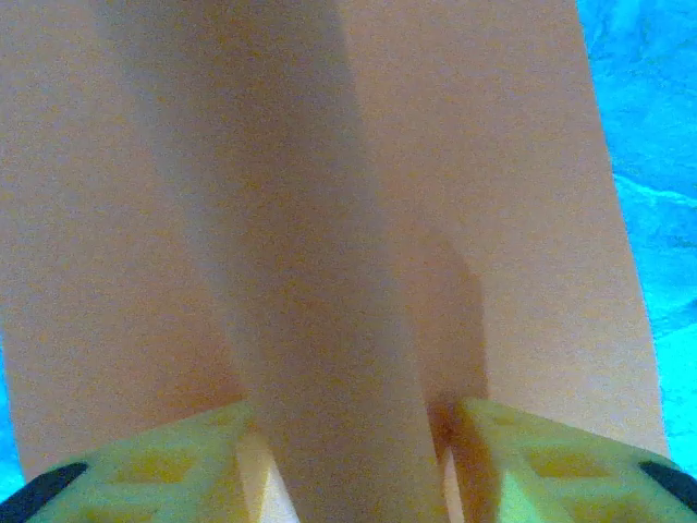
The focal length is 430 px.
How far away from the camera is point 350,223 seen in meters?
0.082

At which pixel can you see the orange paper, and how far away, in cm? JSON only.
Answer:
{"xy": [490, 218], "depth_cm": 8.5}

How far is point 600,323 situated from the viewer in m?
0.093

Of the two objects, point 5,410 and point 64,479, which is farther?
point 5,410

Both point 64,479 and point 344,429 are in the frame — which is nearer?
point 64,479

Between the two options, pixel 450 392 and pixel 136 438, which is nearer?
pixel 136 438

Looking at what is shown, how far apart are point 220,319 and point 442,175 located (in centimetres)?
5.2

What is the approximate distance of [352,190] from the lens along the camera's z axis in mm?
81

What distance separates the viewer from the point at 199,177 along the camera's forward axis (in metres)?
0.078

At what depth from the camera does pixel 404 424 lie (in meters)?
0.089

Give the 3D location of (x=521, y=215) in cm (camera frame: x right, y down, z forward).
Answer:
(3.3, -0.9, 8.5)

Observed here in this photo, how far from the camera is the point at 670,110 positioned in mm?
81

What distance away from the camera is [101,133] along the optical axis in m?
0.077

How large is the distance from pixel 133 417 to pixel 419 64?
94mm

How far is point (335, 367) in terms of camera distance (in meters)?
0.084

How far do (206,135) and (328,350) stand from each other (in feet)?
0.150

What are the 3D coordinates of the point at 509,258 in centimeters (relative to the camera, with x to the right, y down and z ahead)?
(3.2, -0.1, 8.8)

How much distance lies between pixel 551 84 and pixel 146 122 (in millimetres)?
75
